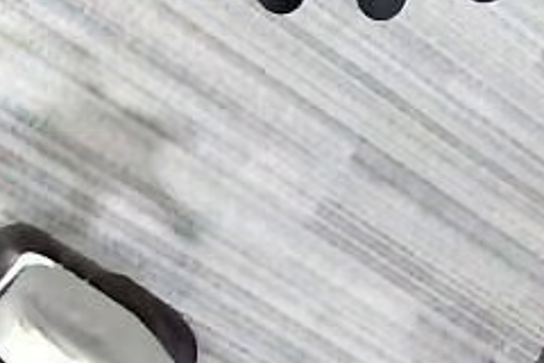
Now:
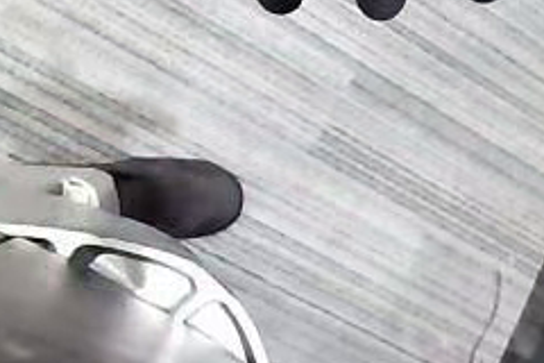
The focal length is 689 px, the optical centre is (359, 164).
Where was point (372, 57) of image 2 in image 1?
[374, 133]
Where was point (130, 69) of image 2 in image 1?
[130, 133]
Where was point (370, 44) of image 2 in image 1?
[372, 119]
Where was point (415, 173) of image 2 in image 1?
[412, 252]
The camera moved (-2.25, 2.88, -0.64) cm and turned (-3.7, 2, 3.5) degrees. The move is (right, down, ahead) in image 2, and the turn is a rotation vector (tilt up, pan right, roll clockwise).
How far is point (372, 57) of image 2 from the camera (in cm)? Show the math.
In image 1: (374, 133)
Lens distortion: small
Corrected for the turn = (374, 133) rotated by (3.7, -2, -3.5) degrees = (347, 88)
Parallax in y = 88 - 57 = 31 px
Pixels from centre = 88 - 164 = -76 px
Depth = (focal length · move down - pixels from centre · move ahead) / parallax = (689 · 2.88 - (-76) · (-0.64)) / 31 = (1984.32 - 48.64) / 31 = 1935.68 / 31 = 62.4 cm
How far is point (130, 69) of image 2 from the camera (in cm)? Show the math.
In image 1: (130, 133)
Lens distortion: small
Corrected for the turn = (130, 133) rotated by (3.7, -2, -3.5) degrees = (99, 103)
Parallax in y = 103 - 69 = 34 px
Pixels from centre = 103 - 164 = -61 px
Depth = (focal length · move down - pixels from centre · move ahead) / parallax = (689 · 2.88 - (-61) · (-0.64)) / 34 = (1984.32 - 39.04) / 34 = 1945.28 / 34 = 57.2 cm
